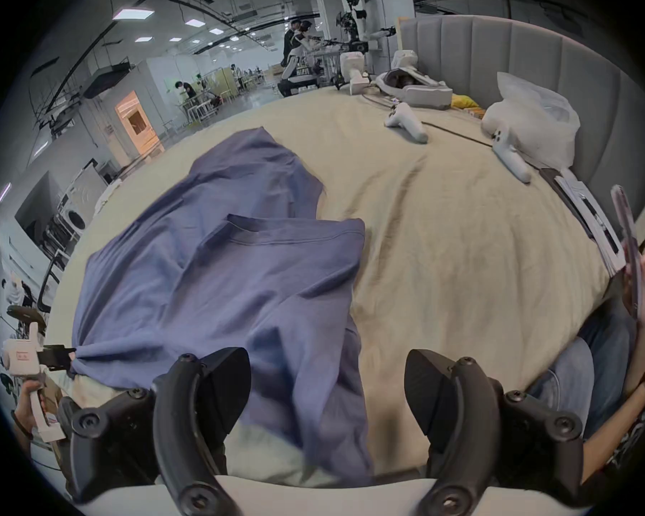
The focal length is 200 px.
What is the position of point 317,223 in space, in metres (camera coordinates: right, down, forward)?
(-0.005, -0.036, 0.210)

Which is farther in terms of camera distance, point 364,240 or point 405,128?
point 405,128

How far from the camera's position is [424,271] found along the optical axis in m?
0.159

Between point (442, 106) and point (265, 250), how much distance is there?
1.913ft

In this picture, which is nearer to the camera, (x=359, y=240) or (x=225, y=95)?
(x=359, y=240)

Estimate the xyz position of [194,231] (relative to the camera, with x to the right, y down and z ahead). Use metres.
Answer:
(-0.178, -0.036, 0.246)

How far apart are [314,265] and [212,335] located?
0.378 ft

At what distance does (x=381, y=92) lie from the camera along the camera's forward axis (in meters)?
0.516

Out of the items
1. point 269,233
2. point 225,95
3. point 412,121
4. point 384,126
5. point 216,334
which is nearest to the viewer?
point 216,334

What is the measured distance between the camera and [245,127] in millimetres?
523

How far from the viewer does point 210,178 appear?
1.022ft

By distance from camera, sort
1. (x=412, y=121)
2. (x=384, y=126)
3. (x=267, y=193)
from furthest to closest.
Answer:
(x=384, y=126) > (x=412, y=121) > (x=267, y=193)

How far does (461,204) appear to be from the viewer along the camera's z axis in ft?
0.639

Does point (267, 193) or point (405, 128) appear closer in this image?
point (267, 193)

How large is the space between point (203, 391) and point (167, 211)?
0.364 m

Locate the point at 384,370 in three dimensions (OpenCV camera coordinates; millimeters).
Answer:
(42, 78, 123)

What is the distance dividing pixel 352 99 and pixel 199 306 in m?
0.689

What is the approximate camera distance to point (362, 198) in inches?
8.85

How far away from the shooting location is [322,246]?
19.3 cm

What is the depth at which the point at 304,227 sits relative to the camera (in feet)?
0.690

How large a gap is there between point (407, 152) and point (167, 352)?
1.341ft

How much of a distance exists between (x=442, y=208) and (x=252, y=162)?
29.4 centimetres

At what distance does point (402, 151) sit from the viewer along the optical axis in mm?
277
